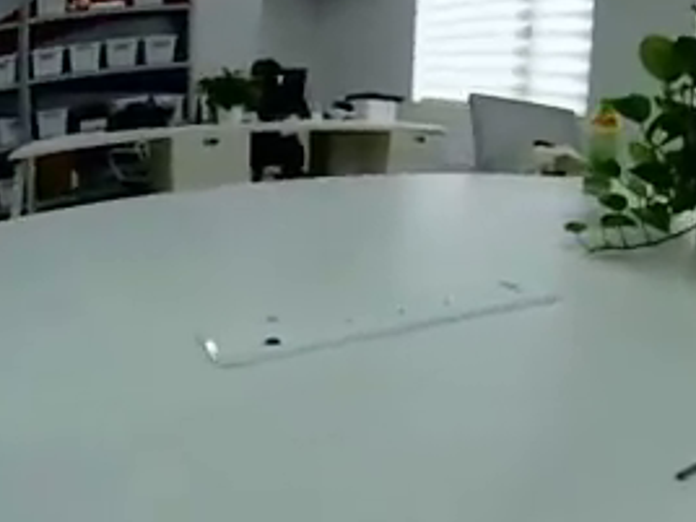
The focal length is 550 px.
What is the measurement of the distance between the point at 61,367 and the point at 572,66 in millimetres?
3202

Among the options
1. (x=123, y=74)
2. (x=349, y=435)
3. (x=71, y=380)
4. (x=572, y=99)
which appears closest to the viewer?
(x=349, y=435)

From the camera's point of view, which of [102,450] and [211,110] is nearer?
[102,450]

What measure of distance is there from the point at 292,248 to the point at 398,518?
372mm

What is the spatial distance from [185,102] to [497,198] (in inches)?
175.77

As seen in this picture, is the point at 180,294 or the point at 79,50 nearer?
the point at 180,294

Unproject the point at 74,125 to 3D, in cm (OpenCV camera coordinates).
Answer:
(-237.1, -130.6, 437.4)

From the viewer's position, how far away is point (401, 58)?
4.321 metres

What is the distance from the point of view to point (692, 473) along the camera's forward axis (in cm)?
21.9

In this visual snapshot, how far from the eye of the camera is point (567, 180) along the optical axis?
128.5cm

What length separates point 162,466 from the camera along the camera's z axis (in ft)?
0.713

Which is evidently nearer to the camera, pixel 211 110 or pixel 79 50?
pixel 211 110

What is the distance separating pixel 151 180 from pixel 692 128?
3.242 m

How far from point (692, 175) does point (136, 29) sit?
492.7cm

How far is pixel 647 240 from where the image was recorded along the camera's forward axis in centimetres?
69.8

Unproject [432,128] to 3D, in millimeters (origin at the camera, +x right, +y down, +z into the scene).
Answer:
(481, -780, 3118)

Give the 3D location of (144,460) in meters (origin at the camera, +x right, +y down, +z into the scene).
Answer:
(-0.091, 0.085, 0.220)

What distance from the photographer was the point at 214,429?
0.246 metres

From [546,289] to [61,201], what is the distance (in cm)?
461.6

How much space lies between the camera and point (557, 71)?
298.5 cm

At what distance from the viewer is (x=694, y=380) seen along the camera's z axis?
0.316 meters

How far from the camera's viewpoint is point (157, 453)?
226 mm

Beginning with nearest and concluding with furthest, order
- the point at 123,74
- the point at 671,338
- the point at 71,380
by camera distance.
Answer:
1. the point at 71,380
2. the point at 671,338
3. the point at 123,74
